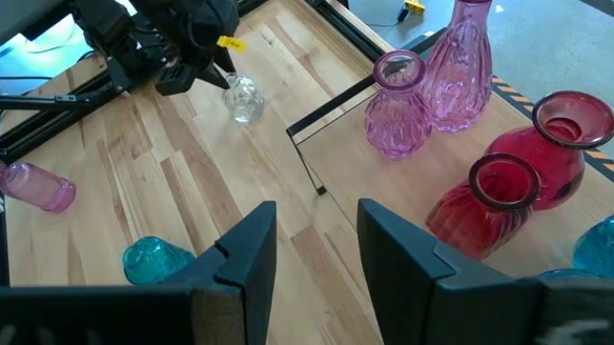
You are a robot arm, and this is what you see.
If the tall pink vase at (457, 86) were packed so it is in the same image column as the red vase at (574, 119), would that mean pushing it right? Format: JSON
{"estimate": "yes"}

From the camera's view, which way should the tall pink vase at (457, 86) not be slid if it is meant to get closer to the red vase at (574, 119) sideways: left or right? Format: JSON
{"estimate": "left"}

